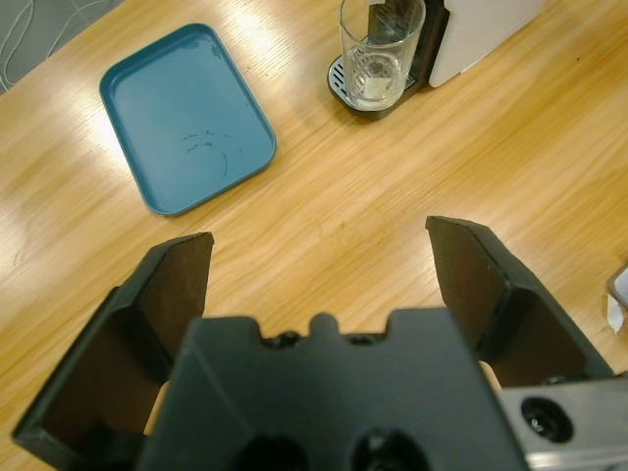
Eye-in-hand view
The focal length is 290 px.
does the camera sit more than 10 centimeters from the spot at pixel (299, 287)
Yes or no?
yes
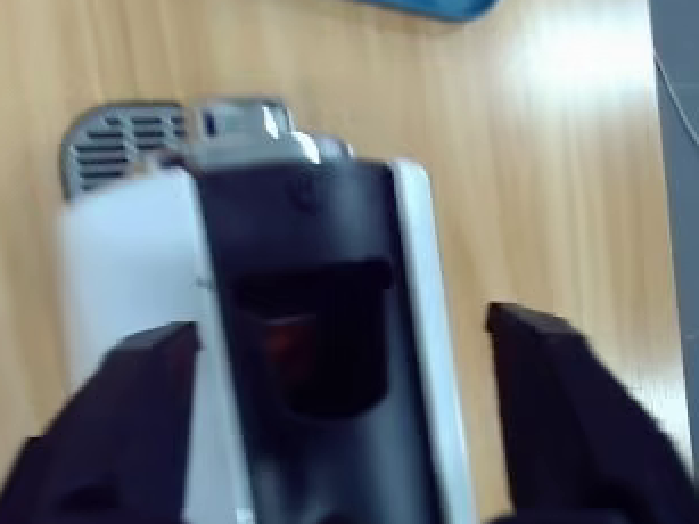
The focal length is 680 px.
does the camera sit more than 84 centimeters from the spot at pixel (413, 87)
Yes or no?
no
